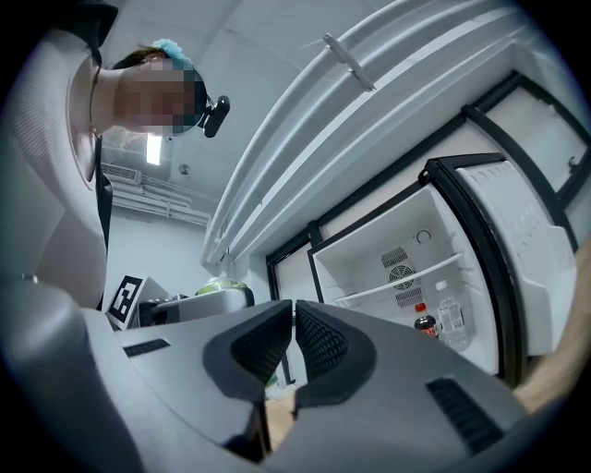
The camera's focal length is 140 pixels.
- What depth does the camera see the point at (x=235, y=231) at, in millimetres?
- 1594 millimetres.
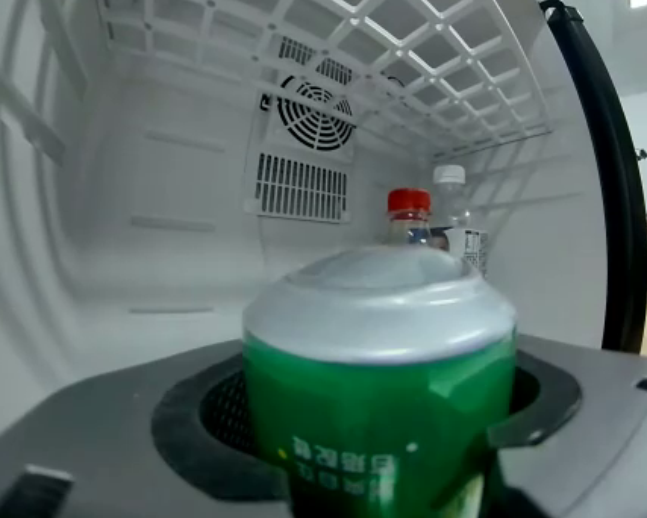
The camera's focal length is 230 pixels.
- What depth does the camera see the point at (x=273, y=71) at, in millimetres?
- 159 millimetres.
